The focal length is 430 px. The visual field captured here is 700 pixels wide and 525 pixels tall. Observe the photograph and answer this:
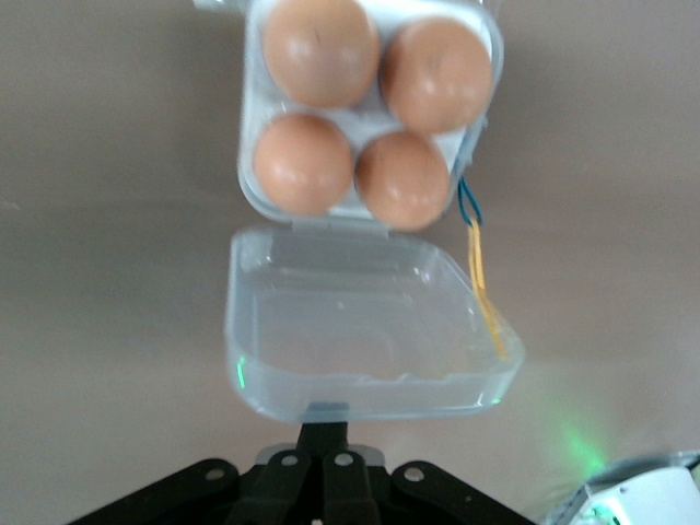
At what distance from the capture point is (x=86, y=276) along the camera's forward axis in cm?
23.9

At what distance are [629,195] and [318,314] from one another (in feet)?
0.726

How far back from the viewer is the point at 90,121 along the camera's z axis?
0.190 metres

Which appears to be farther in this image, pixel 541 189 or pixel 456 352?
pixel 541 189

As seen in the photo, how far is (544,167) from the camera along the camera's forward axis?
0.248 meters

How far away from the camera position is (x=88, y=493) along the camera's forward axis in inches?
14.71

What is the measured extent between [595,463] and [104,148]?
25.04 inches

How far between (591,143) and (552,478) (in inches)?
18.93

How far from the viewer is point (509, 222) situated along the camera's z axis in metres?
0.269

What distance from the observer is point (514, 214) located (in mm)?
266

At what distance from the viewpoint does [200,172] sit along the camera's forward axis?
0.703 feet

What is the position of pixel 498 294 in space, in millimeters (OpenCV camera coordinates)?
(106, 20, 309)

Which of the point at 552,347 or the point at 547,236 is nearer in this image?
the point at 547,236

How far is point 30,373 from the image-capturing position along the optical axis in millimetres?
275

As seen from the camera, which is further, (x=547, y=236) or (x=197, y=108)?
(x=547, y=236)

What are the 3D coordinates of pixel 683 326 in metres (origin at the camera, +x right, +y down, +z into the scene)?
(0.300, 0.054, 0.382)

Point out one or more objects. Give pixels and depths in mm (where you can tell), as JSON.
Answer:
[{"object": "clear lid", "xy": [366, 334]}, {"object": "egg", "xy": [404, 179], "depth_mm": 182}]

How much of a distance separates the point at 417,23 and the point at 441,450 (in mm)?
407
